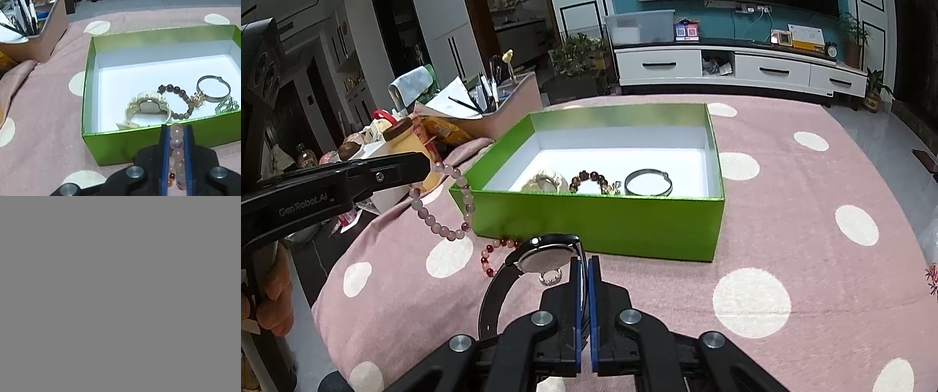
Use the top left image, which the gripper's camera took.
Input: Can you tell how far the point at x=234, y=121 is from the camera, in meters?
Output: 0.226 m
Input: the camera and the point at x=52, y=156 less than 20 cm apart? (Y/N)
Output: N
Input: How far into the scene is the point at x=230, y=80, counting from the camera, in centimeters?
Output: 34.7 cm
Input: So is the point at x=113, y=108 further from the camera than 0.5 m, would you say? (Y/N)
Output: N
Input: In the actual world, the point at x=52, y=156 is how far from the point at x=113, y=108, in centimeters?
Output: 12.2 cm
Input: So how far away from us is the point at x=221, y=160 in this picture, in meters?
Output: 0.252 m
